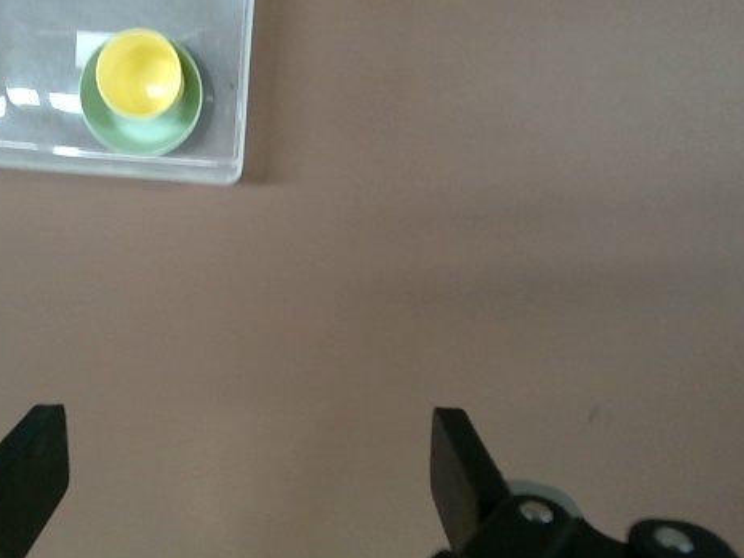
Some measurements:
For a two-finger grasp, how wide is the cup @ <140, 72>? approx. 0.072 m
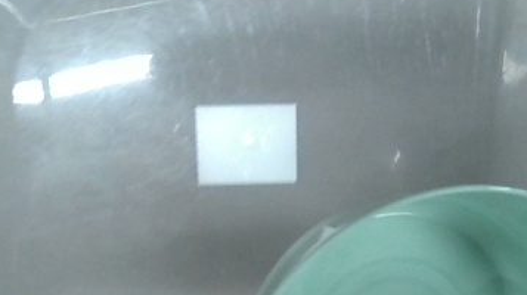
For a two-finger grasp, how wide is the small white label @ <245, 142>? approx. 0.045 m
